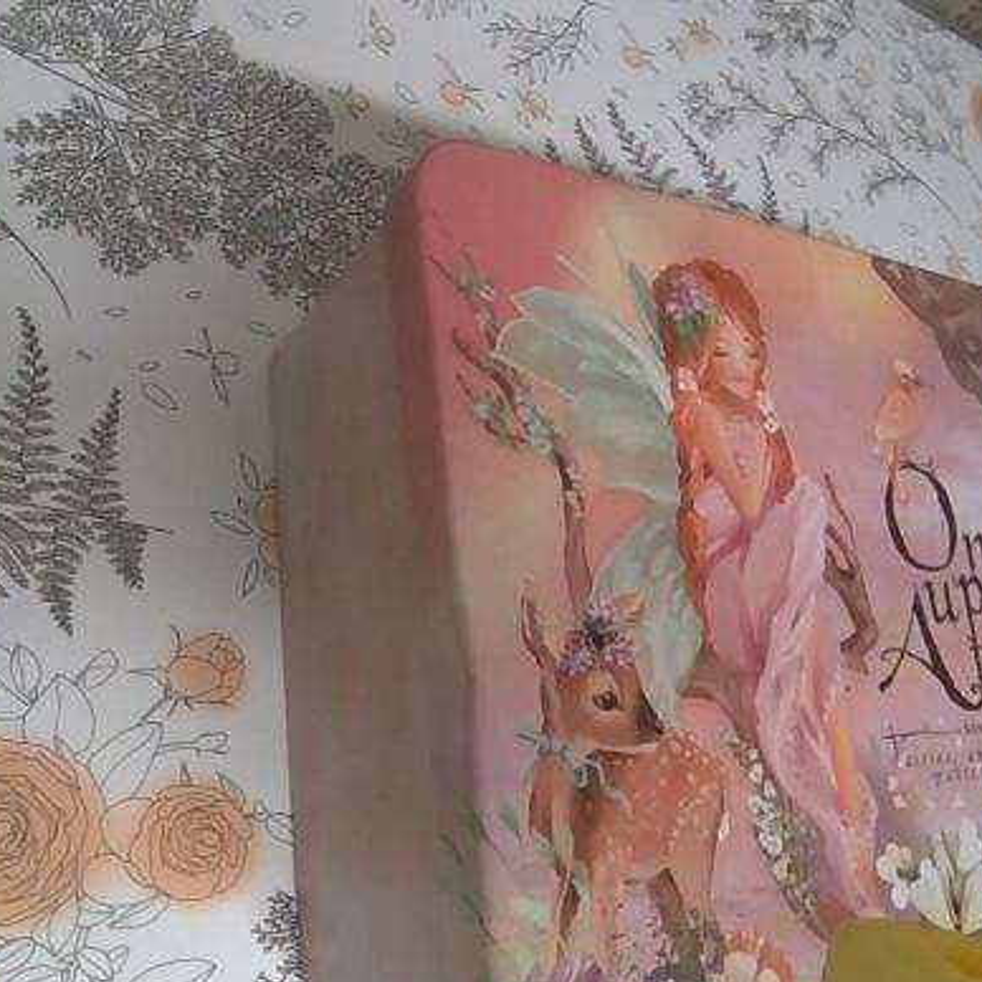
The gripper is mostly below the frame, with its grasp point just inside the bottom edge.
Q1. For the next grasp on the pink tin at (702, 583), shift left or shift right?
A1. Going by the photo, right.

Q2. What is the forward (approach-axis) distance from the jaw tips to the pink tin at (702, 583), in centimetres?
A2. About 10.9 centimetres, forward only.

